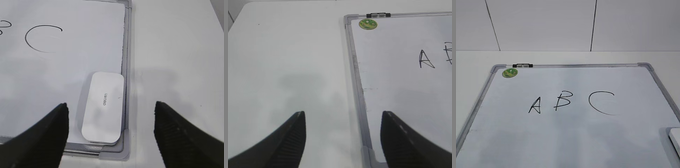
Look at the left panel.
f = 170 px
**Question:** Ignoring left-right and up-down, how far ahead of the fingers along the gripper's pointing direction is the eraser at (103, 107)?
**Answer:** 13.9 centimeters ahead.

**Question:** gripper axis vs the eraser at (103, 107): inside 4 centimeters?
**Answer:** No

